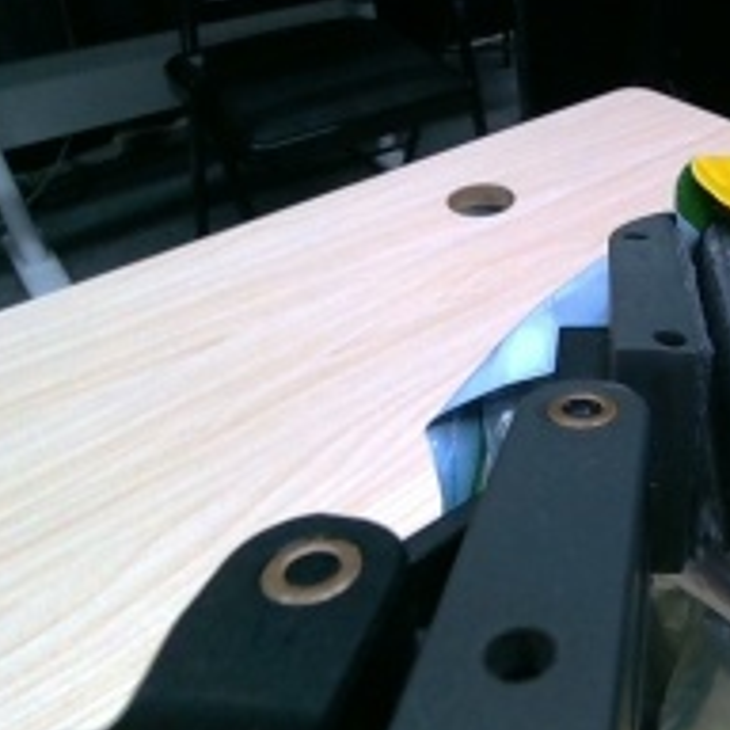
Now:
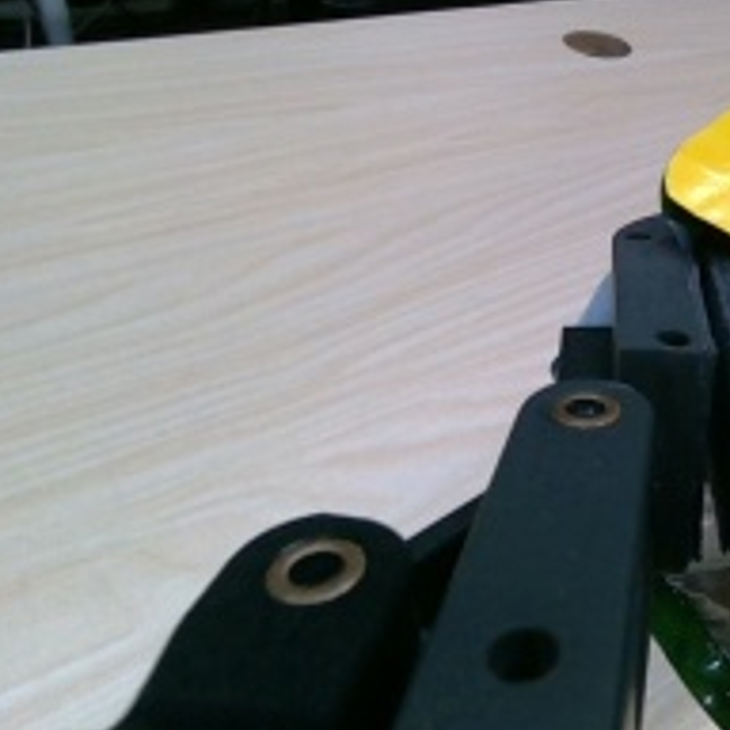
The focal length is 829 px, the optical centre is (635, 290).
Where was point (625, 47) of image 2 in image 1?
[509, 196]
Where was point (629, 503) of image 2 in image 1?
on the gripper
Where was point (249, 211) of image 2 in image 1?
[133, 487]
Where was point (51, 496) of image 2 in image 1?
out of view
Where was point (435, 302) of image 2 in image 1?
hidden
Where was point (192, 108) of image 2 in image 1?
[80, 373]
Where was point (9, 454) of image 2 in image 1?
out of view
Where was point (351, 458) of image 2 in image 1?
out of view
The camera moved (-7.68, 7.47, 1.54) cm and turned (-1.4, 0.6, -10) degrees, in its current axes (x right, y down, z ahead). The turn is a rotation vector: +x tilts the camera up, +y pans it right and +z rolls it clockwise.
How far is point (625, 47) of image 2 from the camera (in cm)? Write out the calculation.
Match in image 1: (509, 196)
Lens distortion: small
Without the rotation = (509, 196) rotated by (1.4, -0.6, 10) degrees = (520, 154)
Shift in y = 154 - 47 = 107 px
Pixels from centre = 154 - 290 = -136 px
Depth = (focal length * move down - pixels from centre * move ahead) / shift = (829 * 7.47 - (-136) * 1.54) / 107 = (6192.63 - (-209.44)) / 107 = 6402.07 / 107 = 59.8 cm
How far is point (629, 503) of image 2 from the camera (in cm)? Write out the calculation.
Match in image 1: it moves with the camera, so can't triangulate
Depth by eye: about 6.2 cm
